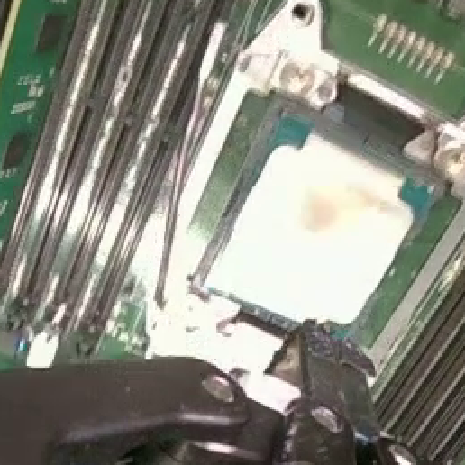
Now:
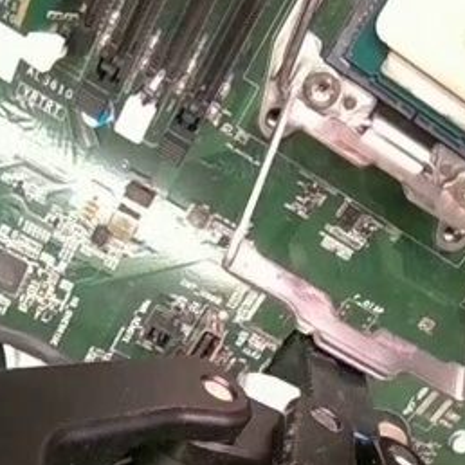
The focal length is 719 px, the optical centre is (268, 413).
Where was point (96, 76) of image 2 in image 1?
[7, 326]
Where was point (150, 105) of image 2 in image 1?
[54, 338]
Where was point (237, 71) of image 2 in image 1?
[124, 295]
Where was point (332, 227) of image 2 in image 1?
hidden
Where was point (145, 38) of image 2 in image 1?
[45, 284]
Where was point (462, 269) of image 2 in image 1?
hidden
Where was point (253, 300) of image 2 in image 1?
hidden
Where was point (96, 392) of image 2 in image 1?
on the gripper
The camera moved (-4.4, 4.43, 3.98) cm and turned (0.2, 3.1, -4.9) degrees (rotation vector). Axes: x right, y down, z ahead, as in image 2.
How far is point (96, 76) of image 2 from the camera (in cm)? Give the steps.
Same point in image 1: (7, 326)
Lens distortion: small
With the camera's turn undone = (7, 326) rotated by (-0.2, -3.1, 4.9) degrees = (-29, 303)
Disparity in y = 303 - 76 = 227 px
Pixels from centre = 303 - 413 = -110 px
Depth = (focal length * move down - pixels from centre * move ahead) / disparity = (719 * 4.43 - (-110) * 3.98) / 227 = (3185.17 - (-437.8)) / 227 = 3622.97 / 227 = 16.0 cm
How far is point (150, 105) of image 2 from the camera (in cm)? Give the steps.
Same point in image 1: (54, 338)
Lens distortion: small
With the camera's turn undone = (54, 338) rotated by (-0.2, -3.1, 4.9) degrees = (18, 319)
Disparity in y = 319 - 105 = 214 px
Pixels from centre = 319 - 413 = -94 px
Depth = (focal length * move down - pixels from centre * move ahead) / disparity = (719 * 4.43 - (-94) * 3.98) / 214 = (3185.17 - (-374.12)) / 214 = 3559.29 / 214 = 16.6 cm
